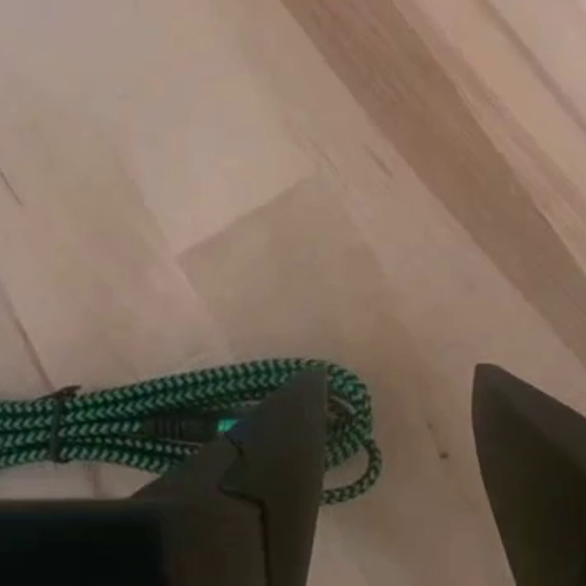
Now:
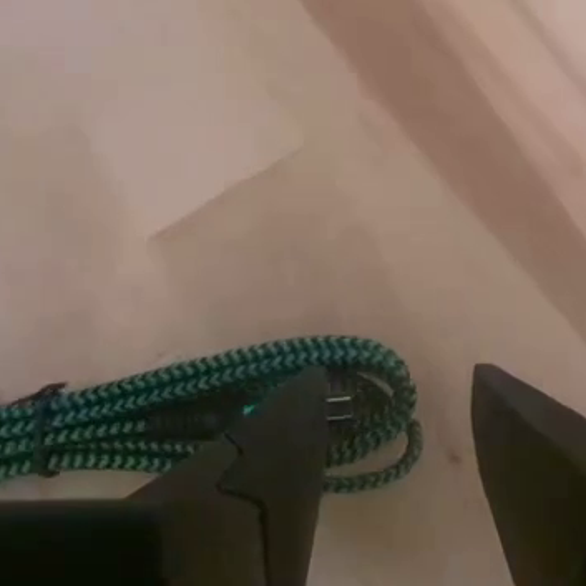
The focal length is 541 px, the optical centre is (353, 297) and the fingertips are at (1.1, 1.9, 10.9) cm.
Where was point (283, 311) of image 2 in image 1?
[291, 320]
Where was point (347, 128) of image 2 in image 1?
[354, 159]
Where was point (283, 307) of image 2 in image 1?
[292, 317]
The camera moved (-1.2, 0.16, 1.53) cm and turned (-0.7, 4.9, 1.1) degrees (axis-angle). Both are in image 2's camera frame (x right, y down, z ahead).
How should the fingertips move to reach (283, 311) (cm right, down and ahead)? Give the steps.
In image 1: (291, 320)
Lens distortion: small
Without the rotation = (291, 320) rotated by (0.7, -4.9, -1.1) degrees = (244, 315)
Shift in x = 244 - 283 = -39 px
Pixels from centre = 244 - 353 = -109 px
Depth = (focal length * move right - pixels from centre * move ahead) / shift = (541 * (-1.2) - (-109) * 1.53) / (-39) = (-649.2 - (-166.77)) / (-39) = -482.43 / (-39) = 12.4 cm
Right of the camera = (x - centre x) * depth / focal length = (283 - 353) * 12.4 / 541 = -1.6 cm
Down from the camera = (y - centre y) * depth / focal length = (311 - 297) * 12.4 / 541 = 0.3 cm
Offset = (right, down, depth) - fingertips = (-1.6, 0.3, 12.4) - (1.1, 1.9, 10.9) = (-2.7, -1.6, 1.5) cm
Would the fingertips close on that exact spot? no
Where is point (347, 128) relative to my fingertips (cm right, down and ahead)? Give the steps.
In image 1: (354, 159)
Lens distortion: small
Without the rotation = (354, 159) rotated by (0.7, -4.9, -1.1) degrees = (305, 152)
Shift in x = 305 - 347 = -42 px
Pixels from centre = 305 - 353 = -48 px
Depth = (focal length * move right - pixels from centre * move ahead) / shift = (541 * (-1.2) - (-48) * 1.53) / (-42) = (-649.2 - (-73.44)) / (-42) = -575.76 / (-42) = 13.7 cm
Right of the camera = (x - centre x) * depth / focal length = (347 - 353) * 13.7 / 541 = -0.2 cm
Down from the camera = (y - centre y) * depth / focal length = (128 - 297) * 13.7 / 541 = -4.3 cm
Offset = (right, down, depth) - fingertips = (-0.2, -4.3, 13.7) - (1.1, 1.9, 10.9) = (-1.3, -6.2, 2.8) cm
Would the fingertips close on that exact spot? no
